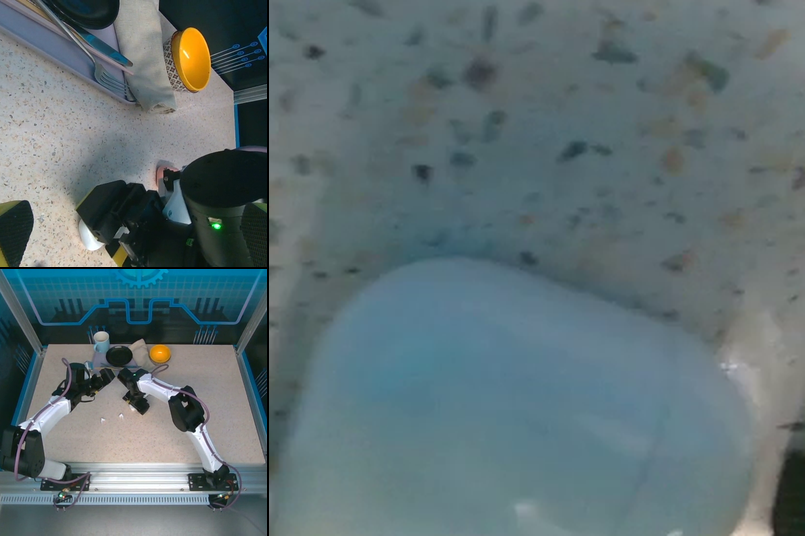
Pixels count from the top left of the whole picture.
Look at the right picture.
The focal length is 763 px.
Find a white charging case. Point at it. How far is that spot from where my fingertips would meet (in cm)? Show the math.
Where the fingertips would meet: at (510, 497), depth ≈ 9.3 cm
White charging case: at (506, 480), depth ≈ 7.7 cm
Ahead = object depth - fingertip depth = 7.7 - 9.3 = -1.6 cm
Right of the fingertips ≈ -0.1 cm
Down from the fingertips ≈ -0.8 cm
Straight-line distance = sqrt(ahead^2 + right^2 + down^2) = sqrt((-1.6)^2 + (-0.1)^2 + (-0.8)^2) = 1.8 cm
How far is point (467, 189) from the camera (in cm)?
7.7
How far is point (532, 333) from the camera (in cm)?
7.6
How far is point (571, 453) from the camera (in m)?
0.076
